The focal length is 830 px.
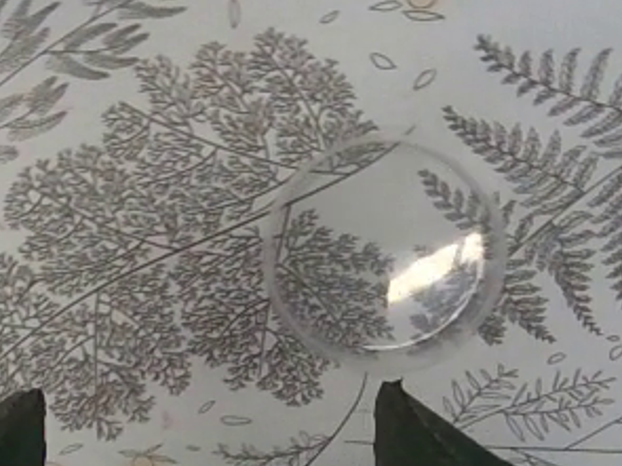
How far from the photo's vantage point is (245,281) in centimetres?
24.0

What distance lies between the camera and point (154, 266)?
239 millimetres

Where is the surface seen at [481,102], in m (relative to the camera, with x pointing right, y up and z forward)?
(0.045, 0.035, 0.233)

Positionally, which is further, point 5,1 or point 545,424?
point 545,424

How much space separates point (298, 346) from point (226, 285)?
2.8cm

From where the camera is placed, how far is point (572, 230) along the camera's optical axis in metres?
0.239

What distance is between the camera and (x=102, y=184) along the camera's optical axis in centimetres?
23.4

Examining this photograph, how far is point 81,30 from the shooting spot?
8.96 inches

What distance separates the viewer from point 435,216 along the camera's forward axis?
0.780ft

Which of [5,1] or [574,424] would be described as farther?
[574,424]

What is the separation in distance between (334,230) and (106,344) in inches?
2.97

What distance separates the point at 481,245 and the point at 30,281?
0.131m

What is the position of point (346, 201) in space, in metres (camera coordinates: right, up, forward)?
(0.009, 0.008, 0.237)

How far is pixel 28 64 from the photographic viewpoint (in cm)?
22.9

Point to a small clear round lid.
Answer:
(384, 270)

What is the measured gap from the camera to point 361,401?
0.246 meters

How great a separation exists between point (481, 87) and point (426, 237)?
1.68 inches
